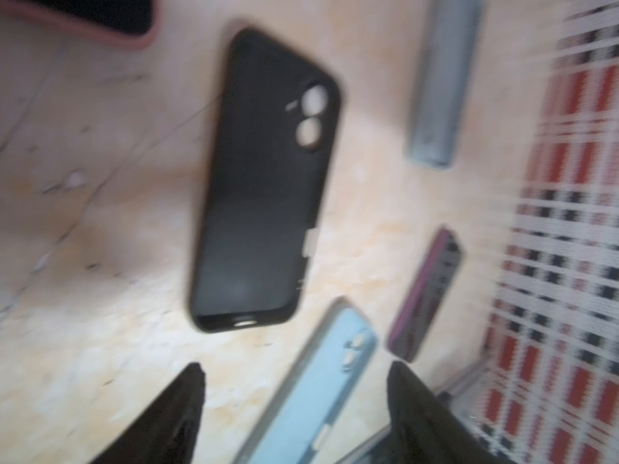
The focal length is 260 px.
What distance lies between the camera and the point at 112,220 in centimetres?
10.9

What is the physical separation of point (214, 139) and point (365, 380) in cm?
25.7

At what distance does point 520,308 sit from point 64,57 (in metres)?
0.710

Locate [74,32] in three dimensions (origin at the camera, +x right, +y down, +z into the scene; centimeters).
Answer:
(-8.3, -6.6, 8.7)

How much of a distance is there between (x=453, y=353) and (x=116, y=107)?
0.504 meters

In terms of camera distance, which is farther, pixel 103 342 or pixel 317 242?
pixel 317 242

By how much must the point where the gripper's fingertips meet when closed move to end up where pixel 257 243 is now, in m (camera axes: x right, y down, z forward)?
(-0.025, -0.044, 0.061)

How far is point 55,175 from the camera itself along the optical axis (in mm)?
94

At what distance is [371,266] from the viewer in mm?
238

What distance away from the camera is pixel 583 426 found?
0.480 metres

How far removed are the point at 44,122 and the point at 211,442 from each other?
0.186m

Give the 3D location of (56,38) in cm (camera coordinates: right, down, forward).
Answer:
(-9.0, -6.4, 8.7)

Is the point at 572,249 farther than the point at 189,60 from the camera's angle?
Yes

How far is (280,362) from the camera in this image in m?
0.191

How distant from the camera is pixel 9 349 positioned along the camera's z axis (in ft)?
0.316

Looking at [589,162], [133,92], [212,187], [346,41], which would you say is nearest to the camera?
[133,92]

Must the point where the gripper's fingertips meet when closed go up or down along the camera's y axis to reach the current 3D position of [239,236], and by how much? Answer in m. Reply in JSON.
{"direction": "up", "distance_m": 0.048}

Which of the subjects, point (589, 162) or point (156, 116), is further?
point (589, 162)

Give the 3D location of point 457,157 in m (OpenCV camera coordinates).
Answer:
(0.162, -0.076, 0.296)

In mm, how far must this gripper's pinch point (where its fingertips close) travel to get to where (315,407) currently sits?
157

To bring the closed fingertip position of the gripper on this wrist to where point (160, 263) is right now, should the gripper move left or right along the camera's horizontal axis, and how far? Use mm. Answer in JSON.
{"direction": "left", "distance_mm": 68}

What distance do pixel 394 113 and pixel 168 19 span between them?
0.166 meters

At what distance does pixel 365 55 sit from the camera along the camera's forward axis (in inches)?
7.10

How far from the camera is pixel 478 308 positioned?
45.8 cm

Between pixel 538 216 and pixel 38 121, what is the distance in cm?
68.8

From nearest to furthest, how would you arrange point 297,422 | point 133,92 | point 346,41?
point 133,92
point 346,41
point 297,422

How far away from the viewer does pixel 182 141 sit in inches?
4.72
